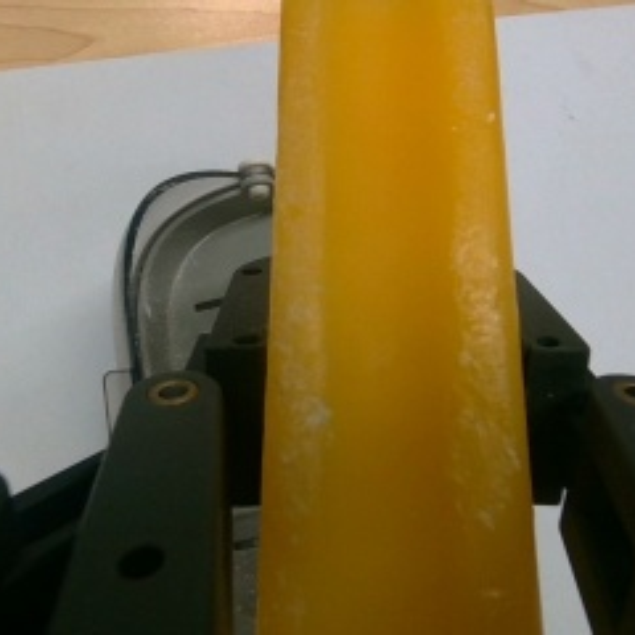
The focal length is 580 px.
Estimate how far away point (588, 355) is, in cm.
8.1
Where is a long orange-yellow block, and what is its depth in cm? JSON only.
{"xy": [395, 482], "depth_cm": 7.0}
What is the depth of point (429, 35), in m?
0.084
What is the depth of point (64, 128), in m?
0.195
